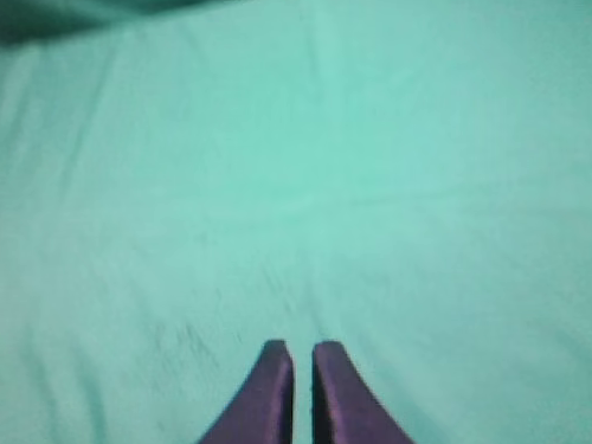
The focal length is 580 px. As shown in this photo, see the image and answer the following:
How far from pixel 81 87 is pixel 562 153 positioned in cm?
49.3

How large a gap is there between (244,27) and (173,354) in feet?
1.306

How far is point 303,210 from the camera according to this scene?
0.431m

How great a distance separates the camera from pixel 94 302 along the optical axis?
1.385ft

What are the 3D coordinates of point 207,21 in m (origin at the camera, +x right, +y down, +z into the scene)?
(-0.101, -0.231, 0.668)

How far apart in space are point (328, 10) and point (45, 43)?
376mm

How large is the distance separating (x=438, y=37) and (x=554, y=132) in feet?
0.535

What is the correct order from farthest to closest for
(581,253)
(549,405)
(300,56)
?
(300,56) > (581,253) > (549,405)

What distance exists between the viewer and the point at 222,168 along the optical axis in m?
0.486

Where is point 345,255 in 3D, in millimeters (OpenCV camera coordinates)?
(33, 22, 393)

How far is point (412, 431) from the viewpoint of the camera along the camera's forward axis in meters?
0.306

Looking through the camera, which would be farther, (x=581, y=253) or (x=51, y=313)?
(x=51, y=313)

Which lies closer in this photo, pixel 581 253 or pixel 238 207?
pixel 581 253

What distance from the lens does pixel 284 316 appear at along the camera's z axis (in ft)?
1.224

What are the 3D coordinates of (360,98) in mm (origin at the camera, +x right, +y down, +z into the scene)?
(56, -107, 501)

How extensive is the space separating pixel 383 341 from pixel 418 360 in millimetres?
23

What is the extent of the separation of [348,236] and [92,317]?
18.8cm

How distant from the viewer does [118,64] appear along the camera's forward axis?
2.146ft

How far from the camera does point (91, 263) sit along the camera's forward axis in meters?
0.449

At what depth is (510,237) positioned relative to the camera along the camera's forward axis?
0.370 metres

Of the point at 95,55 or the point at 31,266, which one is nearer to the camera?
the point at 31,266

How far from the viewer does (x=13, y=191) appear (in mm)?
541

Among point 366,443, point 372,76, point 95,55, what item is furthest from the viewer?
point 95,55
